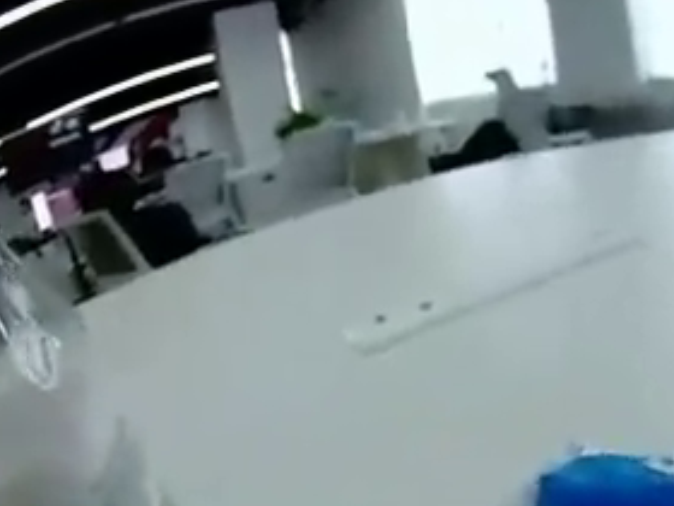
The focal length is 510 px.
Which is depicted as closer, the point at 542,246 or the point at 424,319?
the point at 424,319

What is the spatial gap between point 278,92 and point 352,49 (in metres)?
0.926

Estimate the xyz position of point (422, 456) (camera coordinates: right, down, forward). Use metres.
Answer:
(0.036, 0.088, 0.207)

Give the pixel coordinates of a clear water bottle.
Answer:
(15, 495)

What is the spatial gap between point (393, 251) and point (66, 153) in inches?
117.07

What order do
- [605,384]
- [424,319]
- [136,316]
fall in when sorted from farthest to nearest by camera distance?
[136,316] > [424,319] > [605,384]

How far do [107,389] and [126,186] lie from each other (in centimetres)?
154.3

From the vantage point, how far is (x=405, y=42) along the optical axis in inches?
171.45

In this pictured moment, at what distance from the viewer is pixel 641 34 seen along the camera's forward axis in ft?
7.423

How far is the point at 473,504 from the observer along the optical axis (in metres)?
0.170

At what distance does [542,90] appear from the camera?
306.1 centimetres

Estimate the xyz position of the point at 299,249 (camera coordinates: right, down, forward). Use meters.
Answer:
(-0.047, -0.005, 0.641)

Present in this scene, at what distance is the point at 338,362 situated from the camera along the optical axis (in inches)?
12.49

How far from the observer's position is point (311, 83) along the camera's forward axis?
6.032m

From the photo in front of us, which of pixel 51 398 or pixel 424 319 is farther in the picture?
pixel 424 319

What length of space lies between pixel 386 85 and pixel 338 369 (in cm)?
484.3

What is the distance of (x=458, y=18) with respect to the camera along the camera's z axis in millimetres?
3656

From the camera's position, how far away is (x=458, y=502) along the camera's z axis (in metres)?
0.173

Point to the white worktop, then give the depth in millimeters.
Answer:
(605, 326), 268 millimeters
